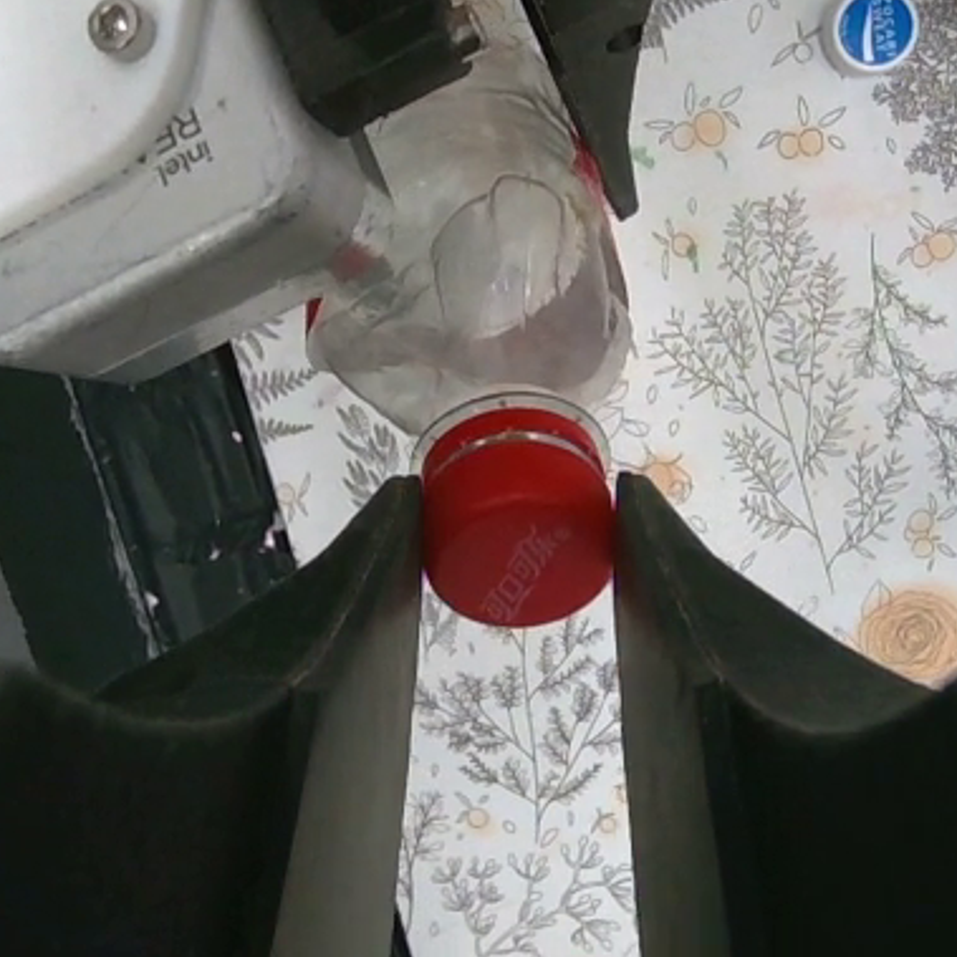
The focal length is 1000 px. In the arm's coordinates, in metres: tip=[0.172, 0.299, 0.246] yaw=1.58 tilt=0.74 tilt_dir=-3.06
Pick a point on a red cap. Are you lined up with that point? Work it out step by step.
Red cap: at (516, 486)
Spot straight below the gripper: (522, 497)
Error right in the picture ≈ 0.000 m
Error up in the picture ≈ 0.004 m
Picture right, in the arm's axes = (cos(yaw), sin(yaw)) = (cos(1.58), sin(1.58)) = (-0.009, 1.000)
Picture up, in the arm's axes = (-sin(yaw), cos(yaw)) = (-1.000, -0.009)
Move = error right × picture right + error up × picture up = 0.000 × (-0.009, 1.000) + 0.004 × (-1.000, -0.009) = (-0.004, 0.000) m
Goal = tip + move = (0.172, 0.299) + (-0.004, 0.000) = (0.168, 0.299) m
Length of the move = √((-0.004)² + 0.000²) = 0.004 m
Lined up (within 0.02 m)? 0.004 < 0.02, so yes
